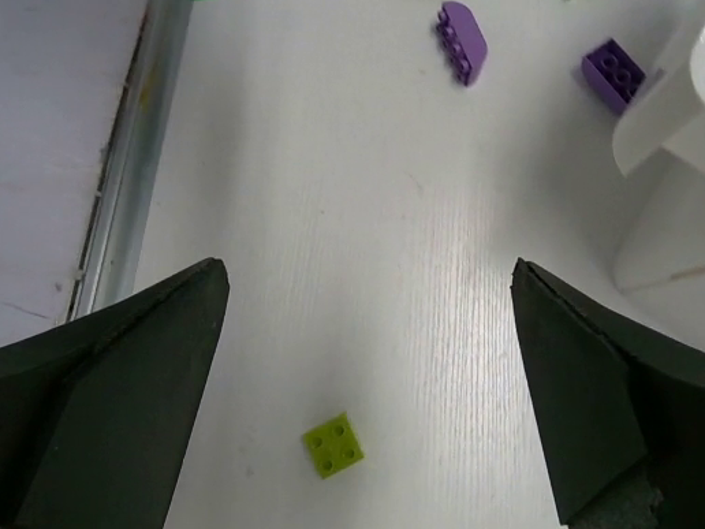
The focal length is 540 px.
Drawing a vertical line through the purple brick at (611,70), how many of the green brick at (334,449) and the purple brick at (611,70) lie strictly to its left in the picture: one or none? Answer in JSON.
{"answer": "one"}
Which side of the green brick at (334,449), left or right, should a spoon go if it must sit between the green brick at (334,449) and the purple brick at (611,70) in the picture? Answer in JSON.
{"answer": "right"}
